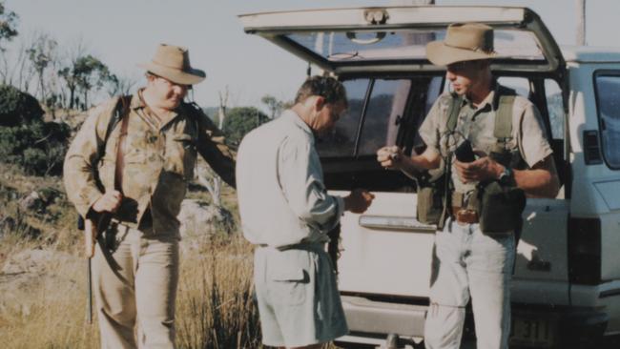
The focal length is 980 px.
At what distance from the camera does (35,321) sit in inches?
255

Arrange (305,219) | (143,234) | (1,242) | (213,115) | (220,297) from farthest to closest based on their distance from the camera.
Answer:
(213,115) > (1,242) > (220,297) > (143,234) > (305,219)

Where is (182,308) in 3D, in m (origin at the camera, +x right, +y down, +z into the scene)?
(-0.84, 0.89, 6.50)

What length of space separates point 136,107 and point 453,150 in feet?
5.27

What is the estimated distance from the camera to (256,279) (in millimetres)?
4172

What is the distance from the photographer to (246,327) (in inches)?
240

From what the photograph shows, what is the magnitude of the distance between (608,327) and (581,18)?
43.6 feet

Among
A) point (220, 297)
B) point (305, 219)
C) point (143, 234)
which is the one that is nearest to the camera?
point (305, 219)

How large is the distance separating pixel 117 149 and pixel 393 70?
2.22m

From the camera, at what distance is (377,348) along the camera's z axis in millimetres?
5590

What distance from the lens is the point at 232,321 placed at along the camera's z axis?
6086mm

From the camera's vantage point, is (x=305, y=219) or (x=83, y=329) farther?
(x=83, y=329)

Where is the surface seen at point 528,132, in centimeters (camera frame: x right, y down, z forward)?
(100, -19, 450)

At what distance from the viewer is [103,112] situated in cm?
493

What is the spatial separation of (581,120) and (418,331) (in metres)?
1.41

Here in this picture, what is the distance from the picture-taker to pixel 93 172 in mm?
4941

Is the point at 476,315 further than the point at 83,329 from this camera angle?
No

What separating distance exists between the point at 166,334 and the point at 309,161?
4.71ft

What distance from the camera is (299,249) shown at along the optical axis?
13.4 ft

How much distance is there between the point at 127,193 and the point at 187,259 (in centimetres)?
261

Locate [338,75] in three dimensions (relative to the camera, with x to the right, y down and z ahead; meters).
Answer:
(0.19, -0.66, 6.61)

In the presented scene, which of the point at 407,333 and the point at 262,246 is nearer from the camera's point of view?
the point at 262,246

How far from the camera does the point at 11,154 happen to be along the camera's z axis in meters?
32.4
